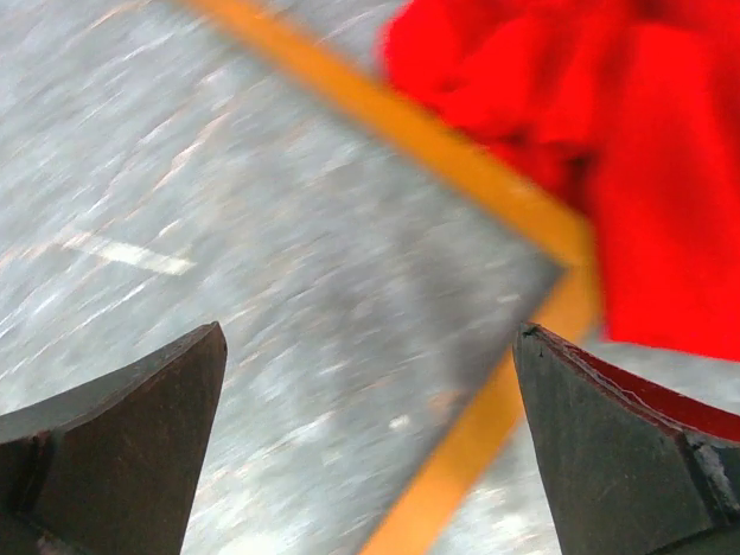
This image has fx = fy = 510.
point-to-point distance the red shirt at [727, 168]–pixel [629, 472] (cm) = 15
the red shirt at [727, 168] z-depth (cm) = 18
depth of pixel [254, 99] (cm) = 26
farther from lens, pixel [629, 472] or pixel [174, 391] = pixel [174, 391]
depth at pixel [663, 435] (cm) = 7
pixel [305, 324] camera distance (cm) = 23
distance from camera to pixel [318, 520] (cm) = 22
